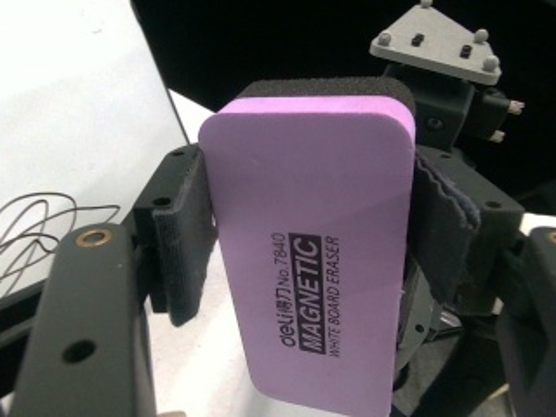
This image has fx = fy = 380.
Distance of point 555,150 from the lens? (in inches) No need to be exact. Point 555,150 sits about 29 in away.
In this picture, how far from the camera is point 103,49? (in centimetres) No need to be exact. Depth: 23 cm.
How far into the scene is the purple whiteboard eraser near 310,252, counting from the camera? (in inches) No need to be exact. Depth: 4 in.
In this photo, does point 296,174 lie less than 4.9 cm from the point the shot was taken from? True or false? false
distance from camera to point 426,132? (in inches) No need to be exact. 7 in, roughly.
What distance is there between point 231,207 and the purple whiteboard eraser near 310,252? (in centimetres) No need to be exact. Close to 2 cm.
